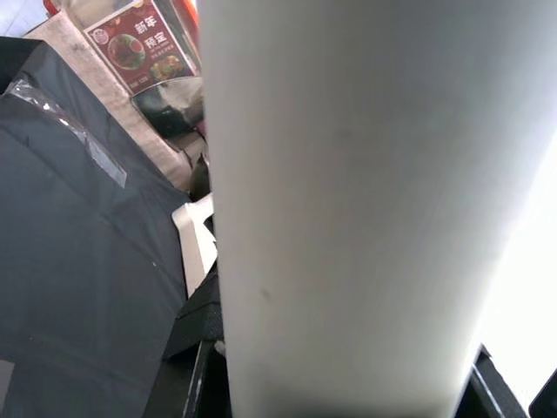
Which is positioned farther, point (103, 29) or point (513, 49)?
point (103, 29)

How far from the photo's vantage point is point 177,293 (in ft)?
1.45

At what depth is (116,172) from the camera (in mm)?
485

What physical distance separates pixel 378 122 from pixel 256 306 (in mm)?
31

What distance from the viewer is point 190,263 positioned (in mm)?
528

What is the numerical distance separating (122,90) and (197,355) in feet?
3.25

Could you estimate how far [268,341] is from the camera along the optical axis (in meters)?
0.05

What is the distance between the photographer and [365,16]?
1.38 inches

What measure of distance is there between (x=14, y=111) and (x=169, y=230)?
0.850 feet

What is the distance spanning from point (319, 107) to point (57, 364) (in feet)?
0.79

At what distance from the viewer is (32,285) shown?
0.23m

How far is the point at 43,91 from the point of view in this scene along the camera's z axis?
0.43m

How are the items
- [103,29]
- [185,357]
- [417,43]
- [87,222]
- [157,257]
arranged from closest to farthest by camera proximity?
[417,43]
[185,357]
[87,222]
[157,257]
[103,29]

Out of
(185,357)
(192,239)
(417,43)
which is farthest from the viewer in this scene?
(192,239)

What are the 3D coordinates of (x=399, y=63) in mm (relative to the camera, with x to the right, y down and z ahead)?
(12, -15, 36)

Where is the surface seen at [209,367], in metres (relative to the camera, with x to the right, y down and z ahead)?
(-0.012, 0.028, 0.062)

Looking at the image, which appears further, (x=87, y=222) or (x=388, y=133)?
(x=87, y=222)

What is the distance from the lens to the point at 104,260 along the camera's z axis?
0.32 meters

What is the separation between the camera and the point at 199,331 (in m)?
0.07

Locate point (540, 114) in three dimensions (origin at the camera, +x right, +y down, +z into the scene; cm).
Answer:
(2.9, -1.1, 4.0)

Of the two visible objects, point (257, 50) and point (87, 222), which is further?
point (87, 222)

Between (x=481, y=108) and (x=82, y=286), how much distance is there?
0.30 meters

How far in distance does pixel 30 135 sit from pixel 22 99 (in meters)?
0.08
